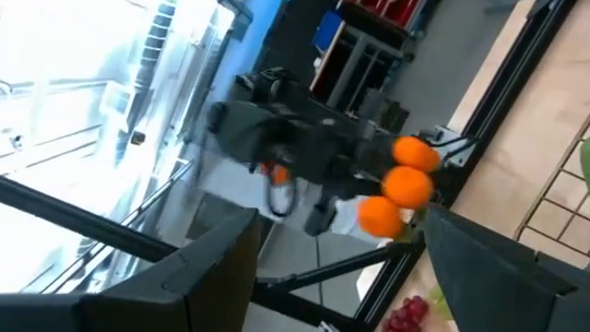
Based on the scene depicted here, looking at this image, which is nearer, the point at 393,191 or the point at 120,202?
the point at 393,191

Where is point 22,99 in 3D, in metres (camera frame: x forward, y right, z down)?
(2.889, -2.199, -0.534)

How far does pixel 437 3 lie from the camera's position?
4.125 metres

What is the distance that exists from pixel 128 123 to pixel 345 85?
2553 millimetres

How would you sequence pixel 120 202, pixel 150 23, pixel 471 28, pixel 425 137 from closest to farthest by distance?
pixel 425 137 → pixel 471 28 → pixel 150 23 → pixel 120 202

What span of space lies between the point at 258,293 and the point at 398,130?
3153 millimetres

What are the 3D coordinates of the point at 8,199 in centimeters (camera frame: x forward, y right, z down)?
(63.8, -50.8, 5.9)

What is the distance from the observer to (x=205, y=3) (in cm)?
427.5

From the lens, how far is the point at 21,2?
246.9cm

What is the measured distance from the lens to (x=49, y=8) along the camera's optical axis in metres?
2.705

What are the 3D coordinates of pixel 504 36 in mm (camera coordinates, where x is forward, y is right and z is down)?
(696, 427, -264)

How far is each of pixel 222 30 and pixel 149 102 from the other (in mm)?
1317

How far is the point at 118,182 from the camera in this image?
4.365 metres

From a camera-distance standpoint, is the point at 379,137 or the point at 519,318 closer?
the point at 519,318

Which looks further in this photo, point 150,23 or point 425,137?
point 150,23

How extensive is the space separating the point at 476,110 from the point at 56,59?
342.5 centimetres

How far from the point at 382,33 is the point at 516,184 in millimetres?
4075

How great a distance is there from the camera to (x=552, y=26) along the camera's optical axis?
1.804ft

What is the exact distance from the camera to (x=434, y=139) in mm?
750

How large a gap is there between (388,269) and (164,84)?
418.1 cm

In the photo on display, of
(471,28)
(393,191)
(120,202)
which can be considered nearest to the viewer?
(393,191)

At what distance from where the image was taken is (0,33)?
2.438 meters

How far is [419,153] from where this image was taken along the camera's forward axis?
1.160ft
